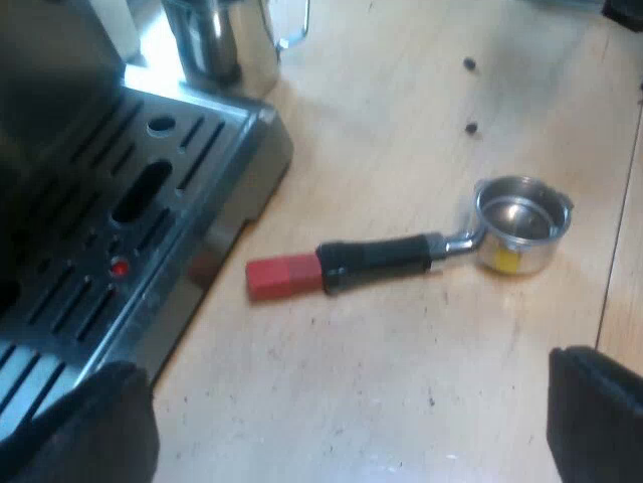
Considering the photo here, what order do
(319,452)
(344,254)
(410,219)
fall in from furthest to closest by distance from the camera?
1. (410,219)
2. (344,254)
3. (319,452)

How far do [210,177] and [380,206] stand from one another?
0.126 meters

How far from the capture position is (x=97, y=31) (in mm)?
422

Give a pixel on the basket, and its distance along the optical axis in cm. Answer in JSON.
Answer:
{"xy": [519, 223], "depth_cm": 40.8}

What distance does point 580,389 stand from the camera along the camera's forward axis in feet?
0.342

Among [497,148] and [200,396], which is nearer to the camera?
[200,396]

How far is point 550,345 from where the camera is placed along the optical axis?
37.6 cm

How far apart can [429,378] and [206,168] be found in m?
0.193

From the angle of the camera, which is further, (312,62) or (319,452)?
(312,62)

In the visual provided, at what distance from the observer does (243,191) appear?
40.4 cm

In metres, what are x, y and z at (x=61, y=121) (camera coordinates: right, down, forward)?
(-0.178, -0.090, 0.409)

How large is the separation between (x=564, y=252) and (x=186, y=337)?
0.842 ft

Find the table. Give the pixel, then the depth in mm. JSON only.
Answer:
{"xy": [402, 392], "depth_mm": 362}

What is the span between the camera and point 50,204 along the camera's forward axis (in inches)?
14.95

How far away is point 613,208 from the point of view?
43.3cm

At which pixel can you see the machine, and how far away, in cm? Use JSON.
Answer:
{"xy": [151, 201], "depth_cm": 38.0}

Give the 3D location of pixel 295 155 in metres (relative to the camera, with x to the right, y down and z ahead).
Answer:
(-0.027, -0.079, 0.476)

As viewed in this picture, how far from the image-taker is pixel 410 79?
52.1 cm

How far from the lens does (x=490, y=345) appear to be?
378 mm
